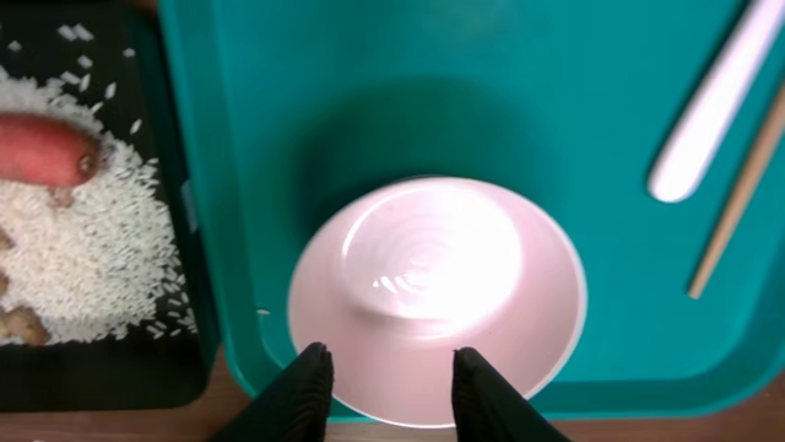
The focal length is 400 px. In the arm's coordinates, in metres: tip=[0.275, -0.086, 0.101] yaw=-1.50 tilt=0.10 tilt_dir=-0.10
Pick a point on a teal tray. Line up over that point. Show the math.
Teal tray: at (347, 96)
Where the gripper would land: (388, 215)
Offset right in the picture ~ -0.019 m
Offset up in the picture ~ 0.055 m
Picture right, in the arm's axes = (cos(yaw), sin(yaw)) = (cos(-1.50), sin(-1.50)) = (0.071, -0.997)
Picture up, in the arm's axes = (-sin(yaw), cos(yaw)) = (0.997, 0.071)
Move = offset right * picture right + offset up * picture up = -0.019 * (0.071, -0.997) + 0.055 * (0.997, 0.071) = (0.053, 0.023) m
New position = tip + move = (0.275, -0.086) + (0.053, 0.023) = (0.328, -0.063) m
Length of the move = sqrt(0.053**2 + 0.023**2) = 0.058 m
Already lined up (within 0.02 m)? 0.058 >= 0.02, so no
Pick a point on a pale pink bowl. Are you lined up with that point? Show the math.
Pale pink bowl: at (439, 270)
Where the gripper would land: (388, 215)
Offset right in the picture ~ 0.026 m
Offset up in the picture ~ -0.029 m
Picture right, in the arm's axes = (cos(yaw), sin(yaw)) = (cos(-1.50), sin(-1.50)) = (0.071, -0.997)
Picture up, in the arm's axes = (-sin(yaw), cos(yaw)) = (0.997, 0.071)
Move = offset right * picture right + offset up * picture up = 0.026 * (0.071, -0.997) + (-0.029) * (0.997, 0.071) = (-0.027, -0.028) m
New position = tip + move = (0.275, -0.086) + (-0.027, -0.028) = (0.248, -0.114) m
Length of the move = sqrt((-0.027)**2 + (-0.028)**2) = 0.039 m
Lined up (within 0.02 m)? 0.039 >= 0.02, so no
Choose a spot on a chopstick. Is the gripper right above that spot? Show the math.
Chopstick: at (762, 160)
Where the gripper would land: (388, 215)
Offset right in the picture ~ 0.173 m
Offset up in the picture ~ 0.030 m
Picture right, in the arm's axes = (cos(yaw), sin(yaw)) = (cos(-1.50), sin(-1.50)) = (0.071, -0.997)
Picture up, in the arm's axes = (-sin(yaw), cos(yaw)) = (0.997, 0.071)
Move = offset right * picture right + offset up * picture up = 0.173 * (0.071, -0.997) + 0.030 * (0.997, 0.071) = (0.042, -0.170) m
New position = tip + move = (0.275, -0.086) + (0.042, -0.170) = (0.317, -0.256) m
Length of the move = sqrt(0.042**2 + (-0.170)**2) = 0.175 m
Lined up (within 0.02 m)? 0.175 >= 0.02, so no
